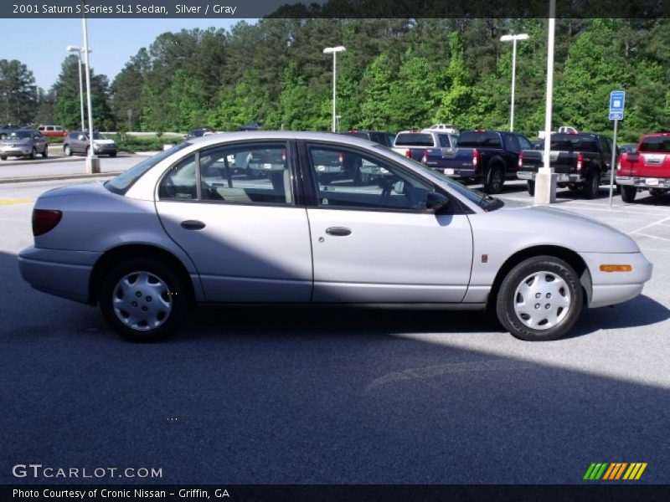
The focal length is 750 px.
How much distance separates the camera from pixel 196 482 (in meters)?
3.68

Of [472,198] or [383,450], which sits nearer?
[383,450]

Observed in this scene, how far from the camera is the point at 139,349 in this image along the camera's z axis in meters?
5.92

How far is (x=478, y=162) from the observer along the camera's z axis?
71.2ft

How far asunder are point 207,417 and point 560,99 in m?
53.2

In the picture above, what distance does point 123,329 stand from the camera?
6.01 meters

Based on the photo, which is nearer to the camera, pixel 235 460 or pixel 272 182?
pixel 235 460

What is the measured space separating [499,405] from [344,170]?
230 cm

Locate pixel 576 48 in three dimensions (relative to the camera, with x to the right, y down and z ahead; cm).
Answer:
(1761, -1481, 5462)

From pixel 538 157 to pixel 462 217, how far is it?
51.4 feet

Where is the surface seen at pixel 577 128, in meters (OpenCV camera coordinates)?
(17.18, -8.69, 53.09)

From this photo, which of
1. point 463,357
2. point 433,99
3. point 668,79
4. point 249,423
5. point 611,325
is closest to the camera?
point 249,423

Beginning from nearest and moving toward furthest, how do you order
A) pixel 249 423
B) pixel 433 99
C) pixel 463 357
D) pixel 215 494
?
pixel 215 494, pixel 249 423, pixel 463 357, pixel 433 99

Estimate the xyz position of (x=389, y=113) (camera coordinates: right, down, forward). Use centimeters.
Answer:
(475, -1193, 6488)

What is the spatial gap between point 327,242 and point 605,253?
7.56 feet

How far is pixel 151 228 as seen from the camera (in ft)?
19.5

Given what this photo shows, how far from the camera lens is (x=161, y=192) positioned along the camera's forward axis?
6047mm

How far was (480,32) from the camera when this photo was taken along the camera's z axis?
69.7m

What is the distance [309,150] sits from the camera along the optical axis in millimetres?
6113

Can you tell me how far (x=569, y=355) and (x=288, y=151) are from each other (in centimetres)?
275

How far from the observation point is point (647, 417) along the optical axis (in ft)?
14.9

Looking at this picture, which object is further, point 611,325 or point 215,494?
point 611,325

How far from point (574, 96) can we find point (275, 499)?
175 feet
